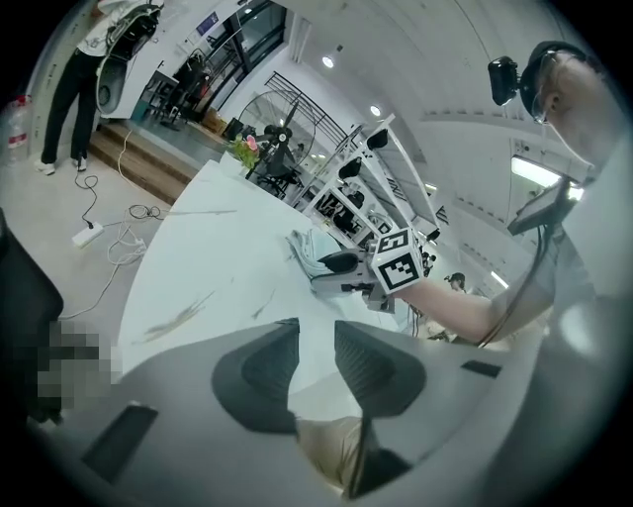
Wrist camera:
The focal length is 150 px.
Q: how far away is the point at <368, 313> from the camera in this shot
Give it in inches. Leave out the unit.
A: 16.2
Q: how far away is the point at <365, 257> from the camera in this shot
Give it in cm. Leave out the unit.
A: 27.9
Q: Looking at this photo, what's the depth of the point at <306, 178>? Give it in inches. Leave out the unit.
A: 95.1
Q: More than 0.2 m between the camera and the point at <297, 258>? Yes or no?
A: yes
